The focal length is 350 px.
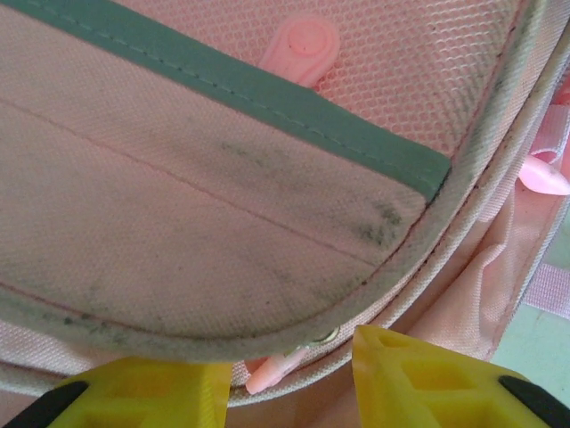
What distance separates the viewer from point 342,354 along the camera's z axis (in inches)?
3.89

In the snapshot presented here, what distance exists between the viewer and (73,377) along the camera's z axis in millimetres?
66

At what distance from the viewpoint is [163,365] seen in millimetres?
72

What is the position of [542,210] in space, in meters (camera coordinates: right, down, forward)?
(0.101, 0.000, 0.137)

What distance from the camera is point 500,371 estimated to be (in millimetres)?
66

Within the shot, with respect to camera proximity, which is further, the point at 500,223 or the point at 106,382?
the point at 500,223

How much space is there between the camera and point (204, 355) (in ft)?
0.227

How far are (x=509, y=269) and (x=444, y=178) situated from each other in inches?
2.96

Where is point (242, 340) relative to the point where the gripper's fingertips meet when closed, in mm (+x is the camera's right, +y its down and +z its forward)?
(-10, -9, -22)

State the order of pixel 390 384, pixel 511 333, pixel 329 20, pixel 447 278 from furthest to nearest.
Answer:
pixel 511 333 → pixel 447 278 → pixel 329 20 → pixel 390 384

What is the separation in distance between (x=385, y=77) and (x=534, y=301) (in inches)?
7.09

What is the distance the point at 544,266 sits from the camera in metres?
0.198

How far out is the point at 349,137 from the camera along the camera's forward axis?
0.252 feet

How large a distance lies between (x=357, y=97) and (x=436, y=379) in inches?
2.53

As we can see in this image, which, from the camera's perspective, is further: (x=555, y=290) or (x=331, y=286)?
(x=555, y=290)

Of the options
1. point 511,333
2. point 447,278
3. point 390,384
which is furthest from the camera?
point 511,333

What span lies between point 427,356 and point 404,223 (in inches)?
1.10

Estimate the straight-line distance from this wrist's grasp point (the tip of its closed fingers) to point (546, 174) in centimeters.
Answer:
11.3

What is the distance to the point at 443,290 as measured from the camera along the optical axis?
0.397ft

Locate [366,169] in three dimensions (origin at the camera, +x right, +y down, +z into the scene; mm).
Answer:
(18, -9, 77)

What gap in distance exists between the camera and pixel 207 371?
0.235 feet

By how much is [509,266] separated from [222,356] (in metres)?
0.113

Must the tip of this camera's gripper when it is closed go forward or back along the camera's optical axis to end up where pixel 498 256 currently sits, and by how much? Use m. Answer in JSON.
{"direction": "forward", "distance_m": 0.033}

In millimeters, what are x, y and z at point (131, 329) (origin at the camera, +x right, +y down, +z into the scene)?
(-31, 23, 69)

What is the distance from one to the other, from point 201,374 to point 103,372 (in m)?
0.019

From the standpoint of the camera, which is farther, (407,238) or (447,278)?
(447,278)

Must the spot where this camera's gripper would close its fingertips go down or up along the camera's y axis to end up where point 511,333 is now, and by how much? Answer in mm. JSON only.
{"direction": "down", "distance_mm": 32}
